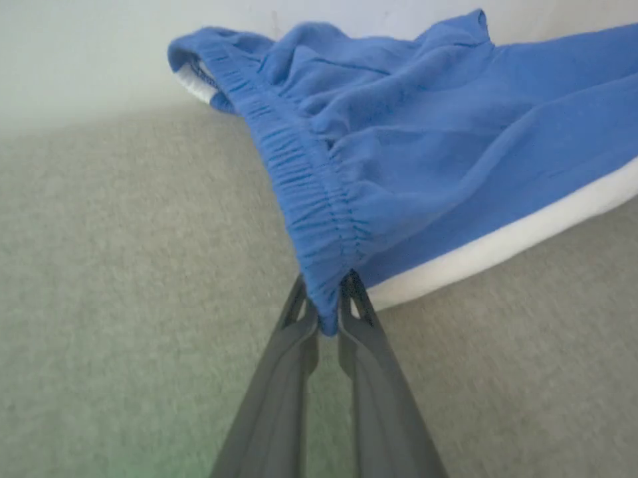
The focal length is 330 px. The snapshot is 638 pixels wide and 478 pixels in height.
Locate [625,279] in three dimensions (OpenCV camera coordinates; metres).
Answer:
(0.143, 0.019, 0.139)

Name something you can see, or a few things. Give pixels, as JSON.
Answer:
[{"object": "garment", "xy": [420, 153]}]

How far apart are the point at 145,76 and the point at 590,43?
0.32 m

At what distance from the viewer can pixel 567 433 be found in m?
0.10

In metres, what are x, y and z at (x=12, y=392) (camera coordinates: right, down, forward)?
(-0.098, 0.049, 0.102)

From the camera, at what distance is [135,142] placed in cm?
18.9

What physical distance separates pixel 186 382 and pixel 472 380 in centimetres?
9.7

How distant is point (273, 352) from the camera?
73mm

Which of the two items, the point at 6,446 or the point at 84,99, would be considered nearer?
the point at 6,446

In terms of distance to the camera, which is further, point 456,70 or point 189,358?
point 456,70

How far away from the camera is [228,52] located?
5.61 inches

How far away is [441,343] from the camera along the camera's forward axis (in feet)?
0.38

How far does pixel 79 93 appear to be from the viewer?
0.27 m

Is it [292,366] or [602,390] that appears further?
[602,390]

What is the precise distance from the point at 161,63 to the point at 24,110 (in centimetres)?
11.2

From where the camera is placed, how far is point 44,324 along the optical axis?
0.383ft

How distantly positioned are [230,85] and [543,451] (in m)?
0.17

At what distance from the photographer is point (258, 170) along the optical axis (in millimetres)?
174
